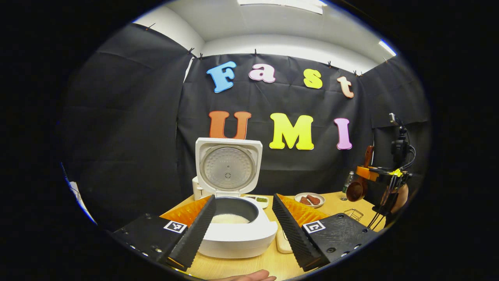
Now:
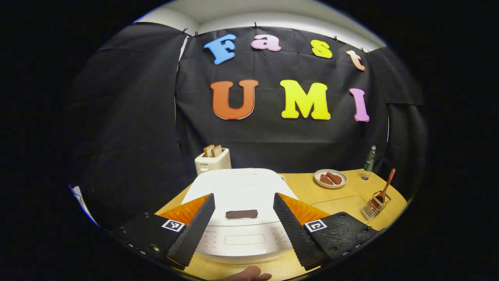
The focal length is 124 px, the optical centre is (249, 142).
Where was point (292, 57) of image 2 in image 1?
[284, 90]
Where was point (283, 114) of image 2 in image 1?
[270, 145]
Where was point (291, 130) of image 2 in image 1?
[277, 159]
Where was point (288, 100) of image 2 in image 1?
[276, 132]
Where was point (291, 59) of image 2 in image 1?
[282, 91]
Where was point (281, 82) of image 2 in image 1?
[271, 115]
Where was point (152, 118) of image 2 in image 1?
[155, 138]
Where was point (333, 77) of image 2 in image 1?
[320, 108]
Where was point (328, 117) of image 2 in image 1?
[311, 147]
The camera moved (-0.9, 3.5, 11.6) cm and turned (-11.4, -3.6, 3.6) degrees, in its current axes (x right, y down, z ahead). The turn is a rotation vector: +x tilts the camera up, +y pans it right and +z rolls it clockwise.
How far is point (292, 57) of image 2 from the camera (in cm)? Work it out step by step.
Same point in image 1: (284, 90)
Lens distortion: too large to triangulate
Estimated depth ≈ 64.6 cm
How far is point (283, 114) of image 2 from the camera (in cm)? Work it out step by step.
Same point in image 1: (270, 145)
Lens distortion: too large to triangulate
Estimated depth ≈ 74.1 cm
